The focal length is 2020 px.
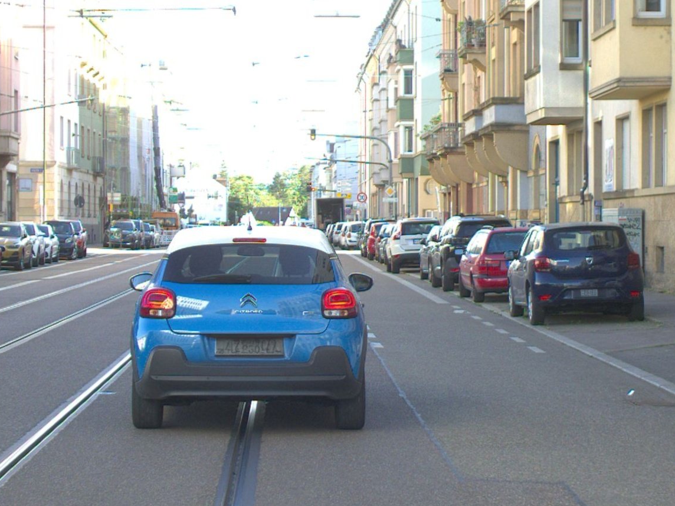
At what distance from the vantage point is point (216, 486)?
12117 mm

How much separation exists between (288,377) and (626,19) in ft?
92.4

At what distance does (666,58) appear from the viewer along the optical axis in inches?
1535

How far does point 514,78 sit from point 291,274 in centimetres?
5509

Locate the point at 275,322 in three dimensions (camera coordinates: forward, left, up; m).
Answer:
(13.72, 0.42, -0.47)

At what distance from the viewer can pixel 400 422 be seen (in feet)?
52.6

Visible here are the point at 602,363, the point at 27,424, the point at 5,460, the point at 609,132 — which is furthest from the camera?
the point at 609,132

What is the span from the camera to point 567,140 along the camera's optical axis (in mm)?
57246

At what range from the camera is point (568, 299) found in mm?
29615

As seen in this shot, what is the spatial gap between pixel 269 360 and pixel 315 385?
0.35 meters

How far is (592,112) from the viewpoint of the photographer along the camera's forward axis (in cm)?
5012

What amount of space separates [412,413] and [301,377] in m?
3.40

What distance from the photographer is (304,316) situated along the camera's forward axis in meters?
13.7

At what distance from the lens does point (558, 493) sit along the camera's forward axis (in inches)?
468

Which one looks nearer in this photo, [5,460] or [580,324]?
[5,460]

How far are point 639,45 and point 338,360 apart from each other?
26.4 meters

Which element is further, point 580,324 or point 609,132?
point 609,132

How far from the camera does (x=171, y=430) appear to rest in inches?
554

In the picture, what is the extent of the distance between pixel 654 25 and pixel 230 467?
27.1 meters

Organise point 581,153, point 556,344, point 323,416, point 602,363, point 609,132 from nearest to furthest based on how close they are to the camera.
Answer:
1. point 323,416
2. point 602,363
3. point 556,344
4. point 609,132
5. point 581,153

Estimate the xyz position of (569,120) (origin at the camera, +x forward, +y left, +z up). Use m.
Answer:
(50.20, -5.75, 3.27)

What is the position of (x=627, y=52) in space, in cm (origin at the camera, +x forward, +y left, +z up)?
(4002, -574, 395)

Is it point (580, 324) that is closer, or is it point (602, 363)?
point (602, 363)
